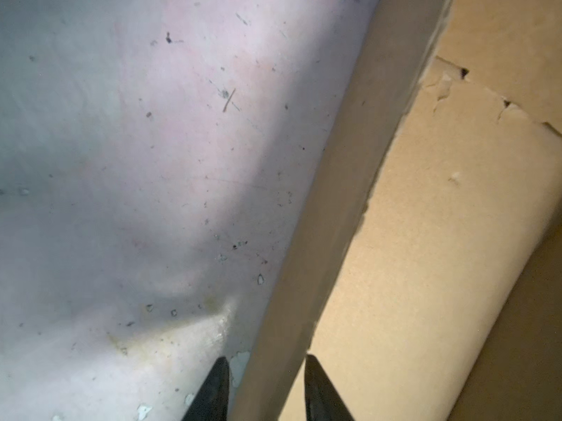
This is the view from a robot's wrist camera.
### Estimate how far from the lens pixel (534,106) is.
0.139 meters.

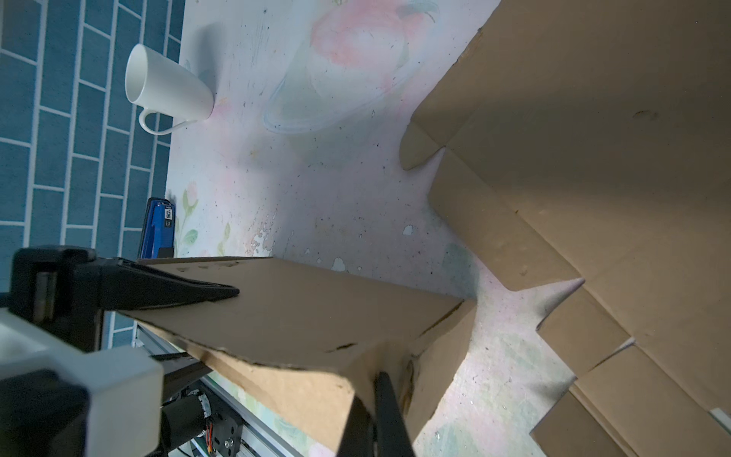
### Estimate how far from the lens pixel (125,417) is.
0.083 meters.

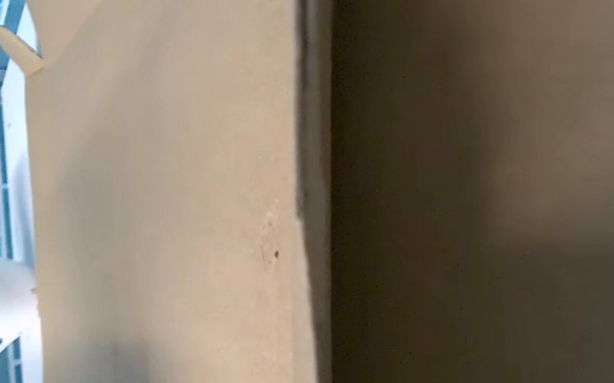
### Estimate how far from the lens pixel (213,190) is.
0.154 meters.

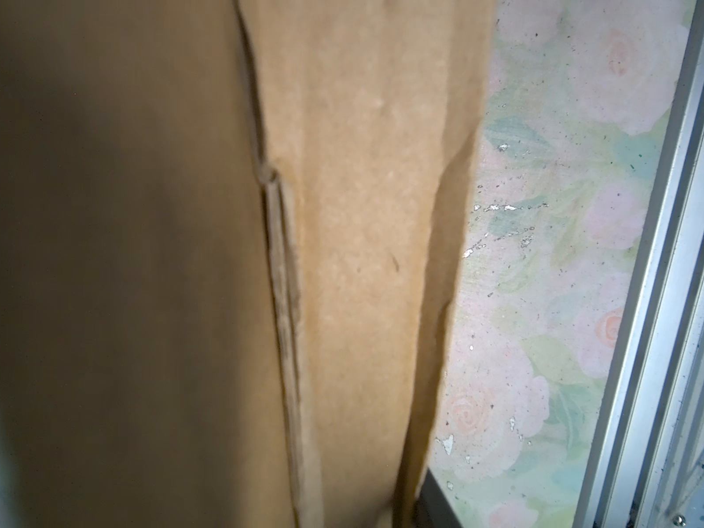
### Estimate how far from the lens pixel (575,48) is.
0.221 meters.

